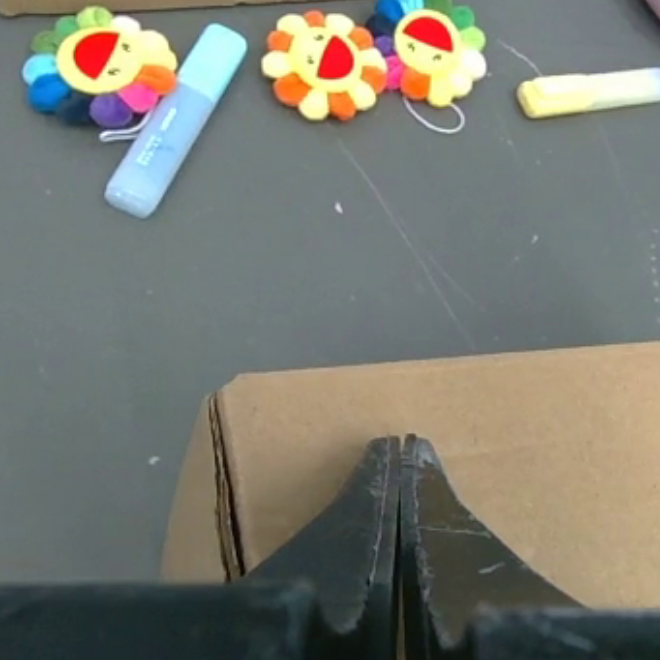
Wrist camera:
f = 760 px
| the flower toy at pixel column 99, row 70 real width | 7.0cm. |
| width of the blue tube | 2.2cm. |
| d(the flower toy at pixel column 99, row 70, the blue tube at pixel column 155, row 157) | 5.1cm. |
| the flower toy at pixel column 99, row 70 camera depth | 35.7cm. |
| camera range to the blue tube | 35.3cm. |
